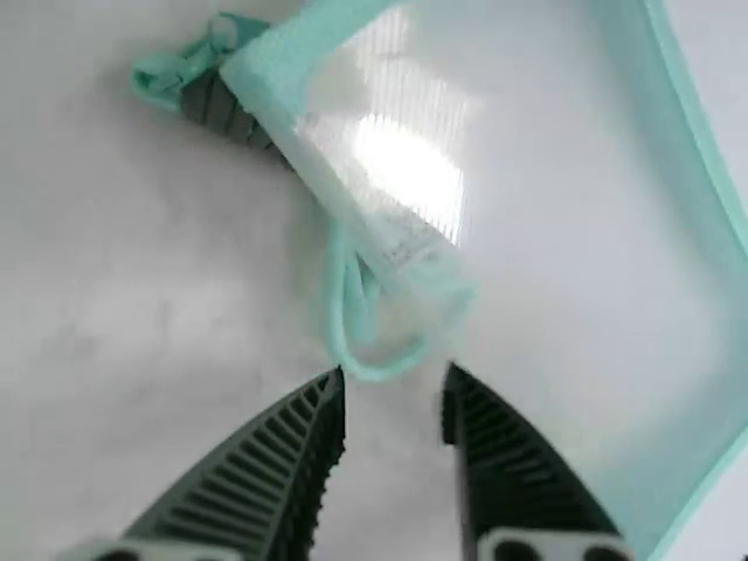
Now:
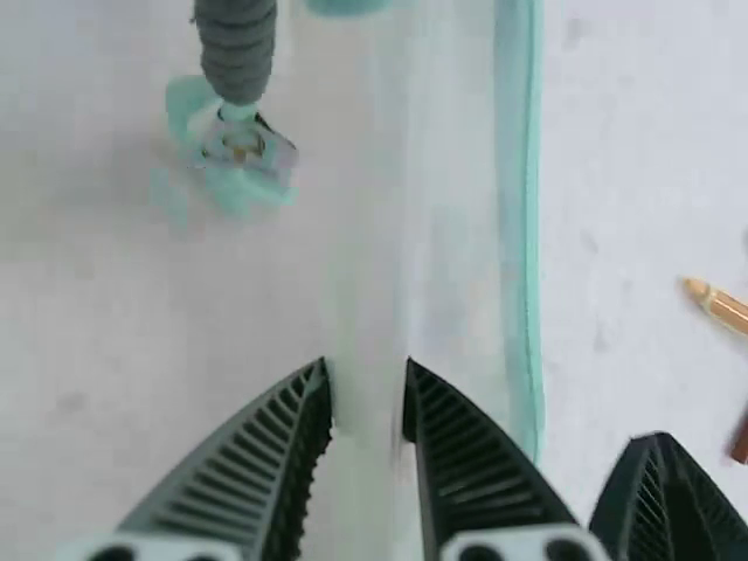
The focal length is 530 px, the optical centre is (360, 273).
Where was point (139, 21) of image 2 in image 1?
out of view
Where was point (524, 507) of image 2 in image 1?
on the gripper
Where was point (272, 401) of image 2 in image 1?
on the gripper
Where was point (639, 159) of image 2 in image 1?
out of view
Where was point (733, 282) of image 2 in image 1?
out of view
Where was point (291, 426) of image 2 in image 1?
on the gripper
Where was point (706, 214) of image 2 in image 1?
out of view
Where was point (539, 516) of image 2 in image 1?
on the gripper
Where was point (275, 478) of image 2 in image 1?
on the gripper
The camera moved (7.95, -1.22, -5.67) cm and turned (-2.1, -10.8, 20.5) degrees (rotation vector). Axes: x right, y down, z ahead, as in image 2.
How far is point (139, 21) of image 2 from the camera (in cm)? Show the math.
Match in image 1: out of view, so can't triangulate
Estimated depth ~ 18.0 cm
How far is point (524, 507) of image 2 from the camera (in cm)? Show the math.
Match in image 1: it moves with the camera, so can't triangulate
Estimated depth ~ 8.3 cm
